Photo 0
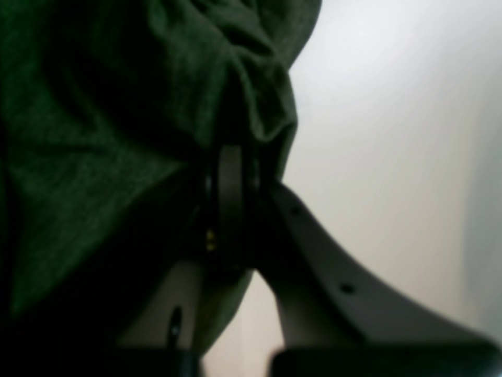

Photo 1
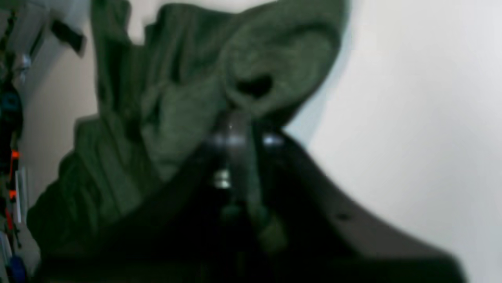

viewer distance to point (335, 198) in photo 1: 6 cm
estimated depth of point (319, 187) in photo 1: 7 cm
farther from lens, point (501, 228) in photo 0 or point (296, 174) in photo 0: point (501, 228) in photo 0
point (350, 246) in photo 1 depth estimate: 5 cm
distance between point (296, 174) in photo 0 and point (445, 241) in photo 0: 12 cm
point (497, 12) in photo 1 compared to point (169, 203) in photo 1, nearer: point (169, 203) in photo 1
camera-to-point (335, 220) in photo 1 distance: 5 cm
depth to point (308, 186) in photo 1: 7 cm
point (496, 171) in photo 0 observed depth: 20 cm
